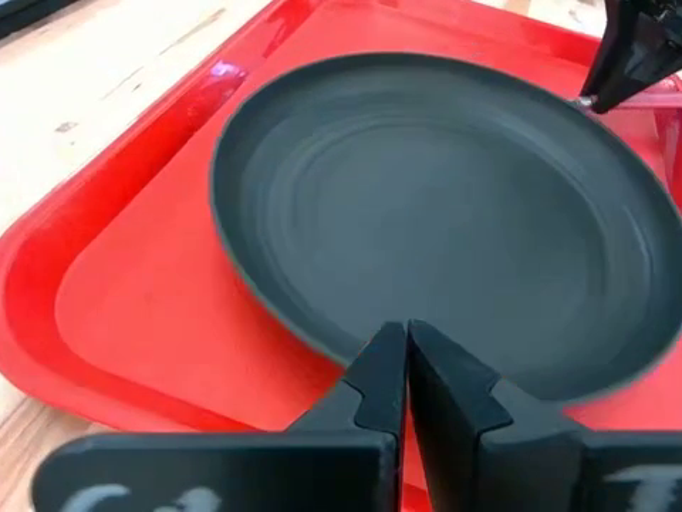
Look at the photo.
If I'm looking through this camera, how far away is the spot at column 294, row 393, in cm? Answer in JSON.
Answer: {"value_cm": 19.7}
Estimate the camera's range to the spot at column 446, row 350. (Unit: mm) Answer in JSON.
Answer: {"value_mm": 85}
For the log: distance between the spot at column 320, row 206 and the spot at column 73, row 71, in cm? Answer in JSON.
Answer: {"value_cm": 20.8}
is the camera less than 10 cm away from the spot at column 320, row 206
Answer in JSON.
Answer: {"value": false}
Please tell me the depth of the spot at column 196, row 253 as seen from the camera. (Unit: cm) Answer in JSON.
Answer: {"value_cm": 23.6}
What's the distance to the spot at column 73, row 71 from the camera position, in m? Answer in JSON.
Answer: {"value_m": 0.320}
